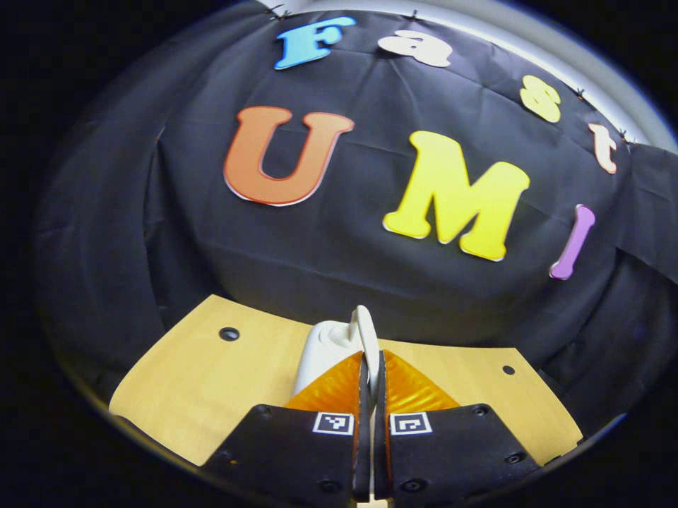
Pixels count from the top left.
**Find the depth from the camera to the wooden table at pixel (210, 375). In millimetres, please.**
The wooden table at pixel (210, 375) sits about 328 millimetres away.

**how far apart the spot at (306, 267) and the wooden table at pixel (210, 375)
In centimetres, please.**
I'd say 37.5 centimetres.

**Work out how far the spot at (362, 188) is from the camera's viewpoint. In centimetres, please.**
Somewhere near 49.7 centimetres.

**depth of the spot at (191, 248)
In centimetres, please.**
Its depth is about 57.8 centimetres.

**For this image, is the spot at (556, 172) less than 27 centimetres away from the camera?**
No

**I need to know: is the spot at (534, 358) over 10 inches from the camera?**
Yes

